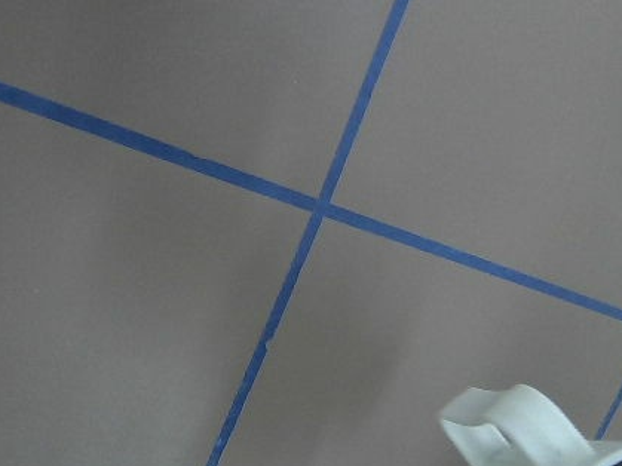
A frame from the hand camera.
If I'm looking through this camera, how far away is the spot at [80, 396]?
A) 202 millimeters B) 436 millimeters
B

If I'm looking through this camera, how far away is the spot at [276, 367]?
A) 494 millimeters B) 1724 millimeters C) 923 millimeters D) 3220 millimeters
A

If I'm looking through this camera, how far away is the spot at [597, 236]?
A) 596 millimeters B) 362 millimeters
A

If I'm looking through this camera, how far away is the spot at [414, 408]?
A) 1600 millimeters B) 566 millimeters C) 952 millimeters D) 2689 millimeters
B

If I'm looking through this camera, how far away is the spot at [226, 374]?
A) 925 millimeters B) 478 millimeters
B

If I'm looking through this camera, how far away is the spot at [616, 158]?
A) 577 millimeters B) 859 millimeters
A

